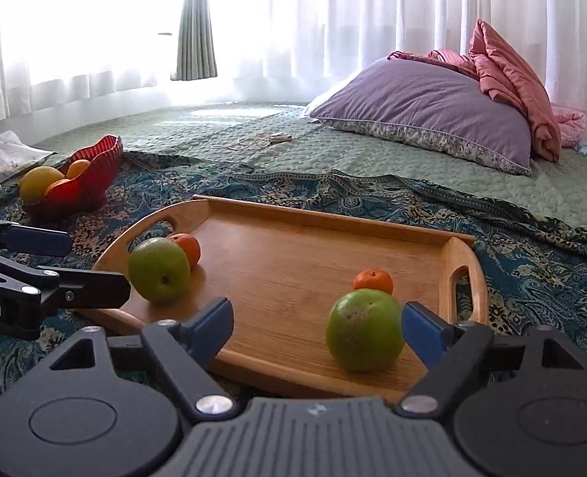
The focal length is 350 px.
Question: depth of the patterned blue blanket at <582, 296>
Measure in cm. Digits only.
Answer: 29.1

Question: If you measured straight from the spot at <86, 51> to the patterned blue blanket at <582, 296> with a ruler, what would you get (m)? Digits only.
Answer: 1.696

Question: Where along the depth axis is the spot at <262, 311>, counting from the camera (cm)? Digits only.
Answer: 30.2

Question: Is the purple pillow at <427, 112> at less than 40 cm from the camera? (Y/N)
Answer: N

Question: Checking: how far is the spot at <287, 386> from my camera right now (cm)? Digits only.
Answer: 21.6

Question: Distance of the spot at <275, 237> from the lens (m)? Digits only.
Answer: 0.416

